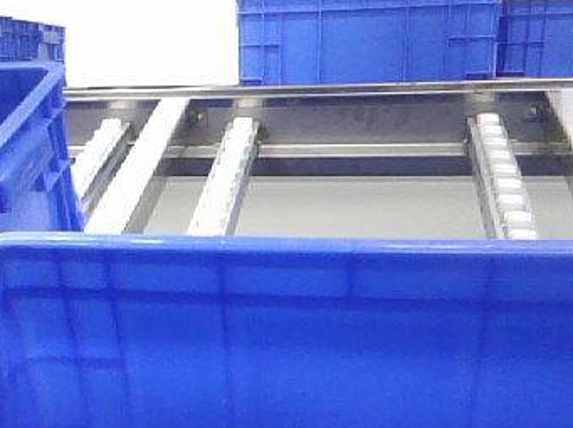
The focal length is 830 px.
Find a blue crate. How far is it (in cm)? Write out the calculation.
Location: (389, 34)
Edge pixels: (240, 40), (496, 30)
Size in the image = sqrt((496 - 240)^2 + (40 - 30)^2) = 256 px
Actual size: about 41.5 cm
Distance = focal length * actual size / size in the image = 830 * 41.5 / 256 = 134.6 cm
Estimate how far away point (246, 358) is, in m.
0.481
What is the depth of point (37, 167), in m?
0.684
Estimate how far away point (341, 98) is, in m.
1.070
